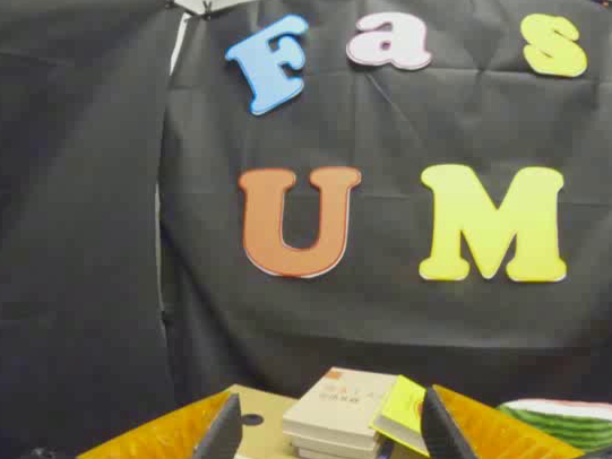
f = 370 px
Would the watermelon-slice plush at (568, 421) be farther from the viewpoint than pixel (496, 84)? No.
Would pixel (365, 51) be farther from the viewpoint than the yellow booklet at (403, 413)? Yes.
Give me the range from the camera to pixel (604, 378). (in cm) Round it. Maybe 60 cm.
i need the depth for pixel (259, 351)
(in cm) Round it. I'd say 100 cm.
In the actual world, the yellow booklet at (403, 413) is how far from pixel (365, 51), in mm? Roughly 988 mm.
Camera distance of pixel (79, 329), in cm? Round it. Roughly 90 cm from the viewpoint.
